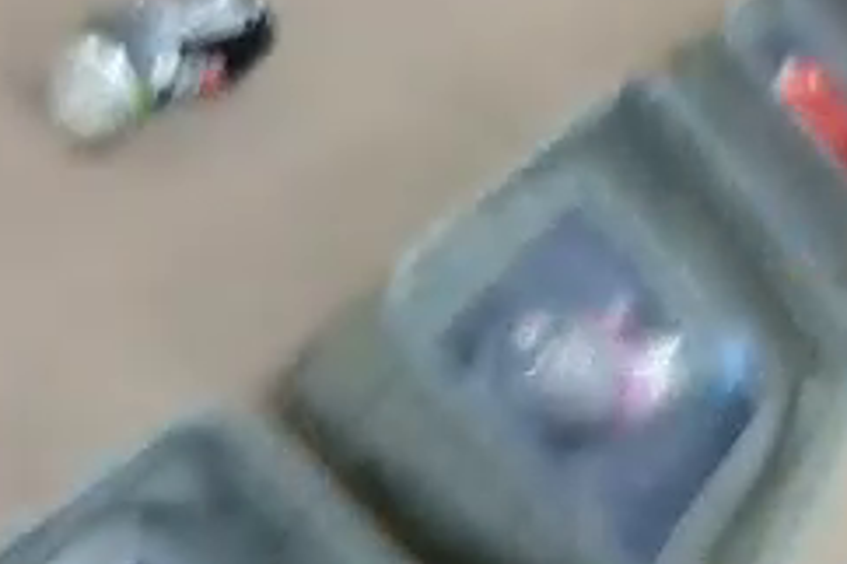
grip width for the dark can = 2 inches
